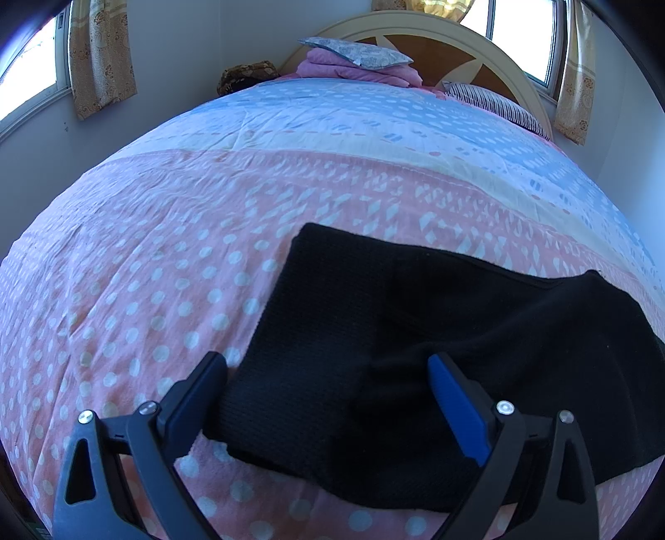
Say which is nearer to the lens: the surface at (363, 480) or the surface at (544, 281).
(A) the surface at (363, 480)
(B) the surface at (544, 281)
A
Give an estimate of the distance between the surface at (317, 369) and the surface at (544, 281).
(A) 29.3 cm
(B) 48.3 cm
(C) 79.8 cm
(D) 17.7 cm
D
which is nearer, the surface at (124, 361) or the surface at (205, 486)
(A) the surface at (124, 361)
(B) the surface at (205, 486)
B
